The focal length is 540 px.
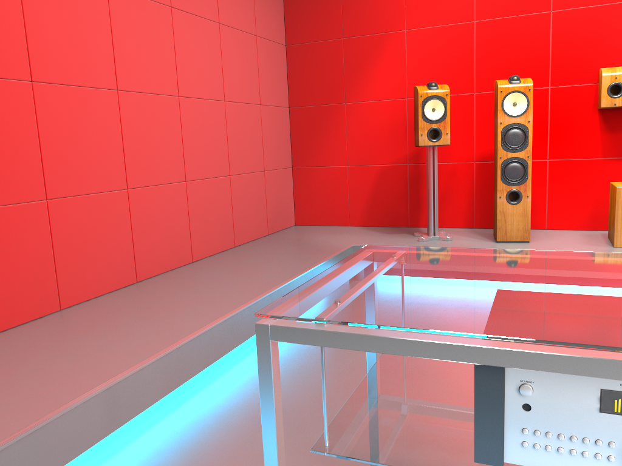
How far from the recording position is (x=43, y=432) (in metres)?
1.41

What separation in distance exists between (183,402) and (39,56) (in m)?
1.57

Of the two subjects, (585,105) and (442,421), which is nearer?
(442,421)

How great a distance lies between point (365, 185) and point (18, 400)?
10.6 feet

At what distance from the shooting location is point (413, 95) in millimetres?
3725

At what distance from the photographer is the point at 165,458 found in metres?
1.66

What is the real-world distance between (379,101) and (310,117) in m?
0.60

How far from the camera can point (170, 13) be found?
10.1 ft

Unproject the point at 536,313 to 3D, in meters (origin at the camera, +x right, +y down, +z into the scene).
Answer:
(0.31, 0.11, 0.74)

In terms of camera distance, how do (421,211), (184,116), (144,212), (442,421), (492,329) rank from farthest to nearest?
(421,211) → (184,116) → (144,212) → (442,421) → (492,329)

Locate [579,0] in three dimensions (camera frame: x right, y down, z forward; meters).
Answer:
(1.78, -1.54, 3.57)

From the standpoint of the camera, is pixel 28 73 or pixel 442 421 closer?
pixel 442 421

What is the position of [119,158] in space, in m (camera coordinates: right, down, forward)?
(-0.97, -0.38, 2.74)

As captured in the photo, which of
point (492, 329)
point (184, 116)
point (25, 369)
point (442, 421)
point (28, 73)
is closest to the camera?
point (492, 329)

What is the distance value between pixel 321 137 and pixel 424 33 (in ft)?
3.69

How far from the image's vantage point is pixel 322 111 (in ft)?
14.5

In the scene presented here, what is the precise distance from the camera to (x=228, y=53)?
364 centimetres

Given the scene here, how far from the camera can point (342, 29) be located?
4228 millimetres

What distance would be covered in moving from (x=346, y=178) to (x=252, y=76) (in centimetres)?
111

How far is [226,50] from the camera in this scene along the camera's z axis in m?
3.62

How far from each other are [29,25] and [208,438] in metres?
1.82

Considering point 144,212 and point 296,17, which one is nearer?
point 144,212

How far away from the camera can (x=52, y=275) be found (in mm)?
2379
